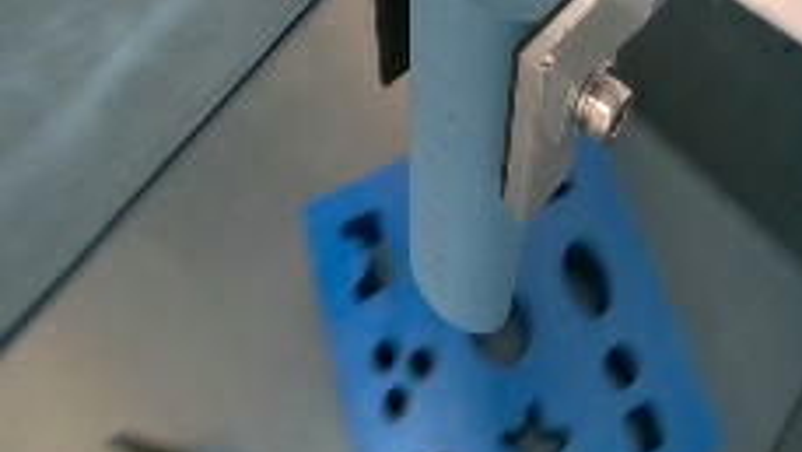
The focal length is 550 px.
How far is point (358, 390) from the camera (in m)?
0.379
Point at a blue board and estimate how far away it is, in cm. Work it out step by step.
Location: (590, 401)
Edge pixels: (347, 414), (657, 283)
Size in the image = √((657 − 347)² + (414 − 283)²) = 337 px
Physical size ≈ 22.6 cm
Distance from the camera = focal length × physical size / size in the image = 550 × 22.6 / 337 = 36.9 cm
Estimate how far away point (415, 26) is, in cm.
13.3
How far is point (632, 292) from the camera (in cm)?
38.1
